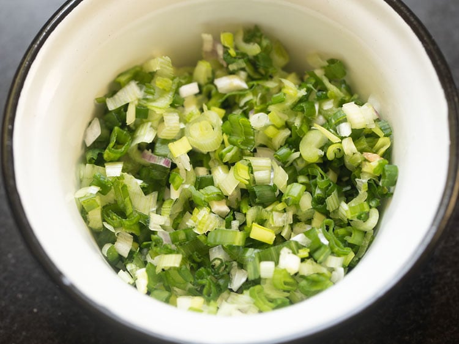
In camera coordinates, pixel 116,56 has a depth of 0.266 metres.
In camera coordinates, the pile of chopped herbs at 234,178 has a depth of 0.258 metres.
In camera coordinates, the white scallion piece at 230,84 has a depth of 0.274 metres.
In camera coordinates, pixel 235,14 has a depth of 0.272 metres.
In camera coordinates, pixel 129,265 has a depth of 0.253 metres.
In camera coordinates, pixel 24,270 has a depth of 0.295 metres.
